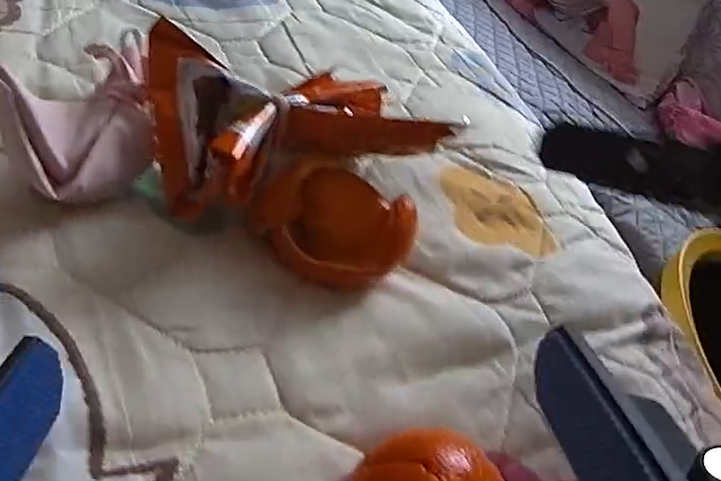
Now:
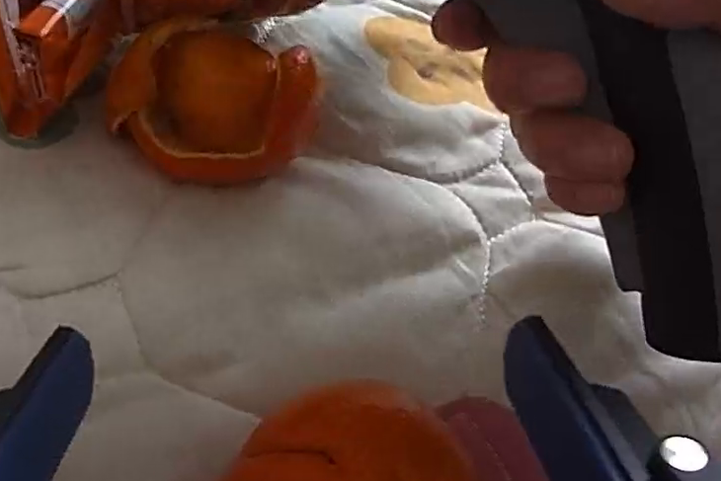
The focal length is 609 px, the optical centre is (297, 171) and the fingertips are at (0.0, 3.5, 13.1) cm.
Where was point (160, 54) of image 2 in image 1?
[304, 183]
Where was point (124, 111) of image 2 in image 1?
[272, 221]
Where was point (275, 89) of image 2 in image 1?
[386, 225]
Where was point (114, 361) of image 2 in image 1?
[260, 403]
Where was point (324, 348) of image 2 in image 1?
[404, 411]
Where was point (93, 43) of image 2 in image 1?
[258, 168]
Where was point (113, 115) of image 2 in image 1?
[259, 222]
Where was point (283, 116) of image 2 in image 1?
[391, 246]
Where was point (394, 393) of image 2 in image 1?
[459, 436]
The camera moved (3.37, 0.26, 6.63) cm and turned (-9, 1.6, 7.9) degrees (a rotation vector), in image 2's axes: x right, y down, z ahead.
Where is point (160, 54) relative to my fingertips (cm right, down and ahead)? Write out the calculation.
In image 1: (304, 183)
Lens distortion: small
Without the rotation = (304, 183) rotated by (9, -1.6, -7.9) degrees = (282, 87)
Shift in x = 282 - 160 = 122 px
Pixels from centre = 282 - 297 = -15 px
Depth = (focal length · move right - pixels from centre · move ahead) / shift = (609 · 3.37 - (-15) · 6.63) / 122 = (2052.33 - (-99.45)) / 122 = 2151.78 / 122 = 17.6 cm
Right of the camera ≈ -4.1 cm
Down from the camera ≈ -3.5 cm
From the fingertips = (right, down, depth) - fingertips = (-4.1, -3.5, 17.6) - (0.0, 3.5, 13.1) = (-4.1, -7.0, 4.5) cm
Between the fingers? no
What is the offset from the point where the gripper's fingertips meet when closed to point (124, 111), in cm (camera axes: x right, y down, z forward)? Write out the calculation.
In image 1: (272, 221)
Lens distortion: small
Without the rotation = (272, 221) rotated by (9, -1.6, -7.9) degrees = (256, 130)
Shift in x = 256 - 124 = 132 px
Pixels from centre = 256 - 297 = -41 px
Depth = (focal length · move right - pixels from centre · move ahead) / shift = (609 · 3.37 - (-41) · 6.63) / 132 = (2052.33 - (-271.83)) / 132 = 2324.16 / 132 = 17.6 cm
Right of the camera ≈ -5.2 cm
Down from the camera ≈ -1.8 cm
From the fingertips = (right, down, depth) - fingertips = (-5.2, -1.8, 17.6) - (0.0, 3.5, 13.1) = (-5.2, -5.3, 4.5) cm
Between the fingers? no
